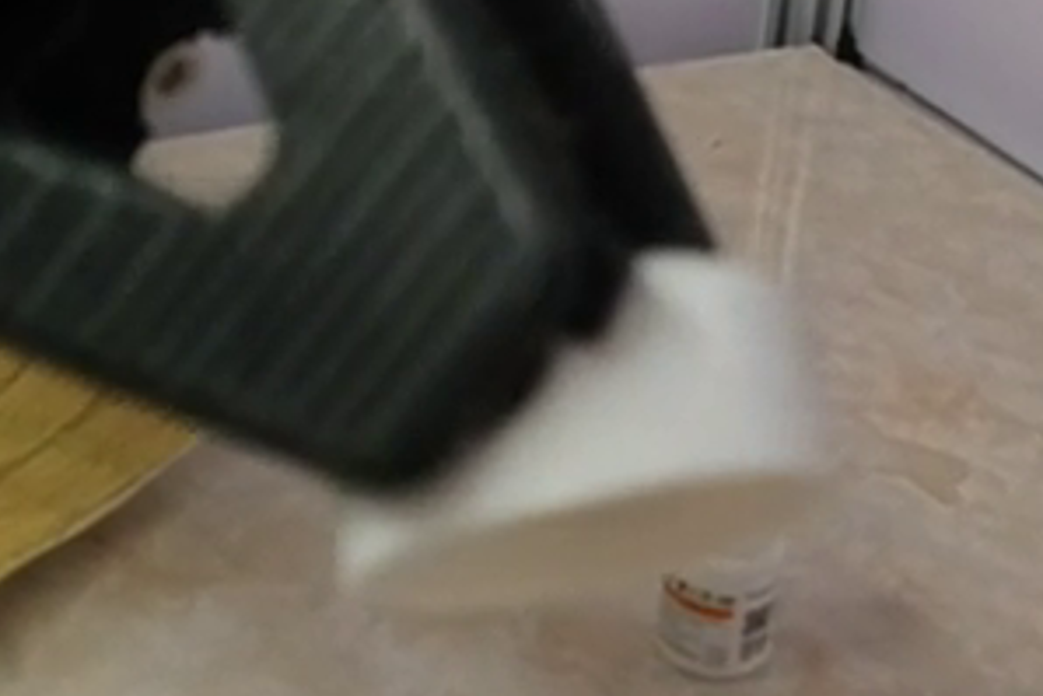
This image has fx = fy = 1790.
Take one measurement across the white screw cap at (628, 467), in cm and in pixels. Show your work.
True span ≈ 2.3 cm
Endpoints: (454, 610), (799, 329)
Apparent span = √((799 − 454)² + (610 − 329)²) = 445 px
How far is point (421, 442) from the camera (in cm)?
7.9
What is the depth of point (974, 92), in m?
0.878
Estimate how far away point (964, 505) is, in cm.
57.5
